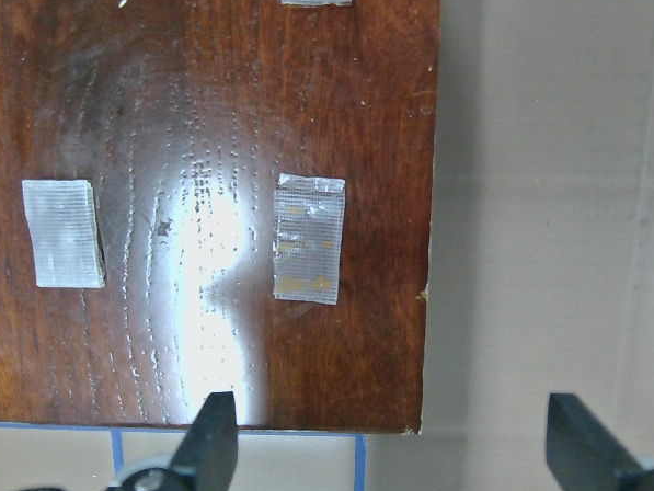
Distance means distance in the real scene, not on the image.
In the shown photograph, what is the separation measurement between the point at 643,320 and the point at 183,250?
41.3 centimetres

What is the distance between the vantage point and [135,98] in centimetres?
23.2

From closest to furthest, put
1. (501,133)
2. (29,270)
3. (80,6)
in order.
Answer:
(80,6)
(29,270)
(501,133)

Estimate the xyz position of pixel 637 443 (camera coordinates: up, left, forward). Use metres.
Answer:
(-0.185, -0.290, 0.468)

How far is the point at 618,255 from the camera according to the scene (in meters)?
0.438

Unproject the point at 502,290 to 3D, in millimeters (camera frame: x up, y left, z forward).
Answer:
(-40, -156, 448)

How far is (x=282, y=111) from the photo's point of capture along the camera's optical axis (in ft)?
0.754

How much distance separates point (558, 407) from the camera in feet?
0.449

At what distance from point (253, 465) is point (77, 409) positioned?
269 mm

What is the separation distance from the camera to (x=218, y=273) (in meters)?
0.246

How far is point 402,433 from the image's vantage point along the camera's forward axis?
0.257 meters

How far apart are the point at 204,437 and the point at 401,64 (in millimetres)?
173

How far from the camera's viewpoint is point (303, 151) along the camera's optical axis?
233 mm

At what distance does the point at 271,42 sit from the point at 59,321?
0.556 ft

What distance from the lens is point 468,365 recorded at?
1.518ft

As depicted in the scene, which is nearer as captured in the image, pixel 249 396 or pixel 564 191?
pixel 249 396

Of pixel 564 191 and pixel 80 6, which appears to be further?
pixel 564 191

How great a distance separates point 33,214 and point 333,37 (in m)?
0.162

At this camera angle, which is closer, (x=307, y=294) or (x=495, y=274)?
(x=307, y=294)

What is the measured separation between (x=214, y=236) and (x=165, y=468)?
143 mm

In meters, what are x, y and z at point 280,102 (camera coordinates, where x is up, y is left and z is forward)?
(0.064, 0.021, 0.229)

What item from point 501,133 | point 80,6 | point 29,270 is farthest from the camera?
point 501,133

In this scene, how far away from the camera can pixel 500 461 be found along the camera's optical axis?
480 millimetres
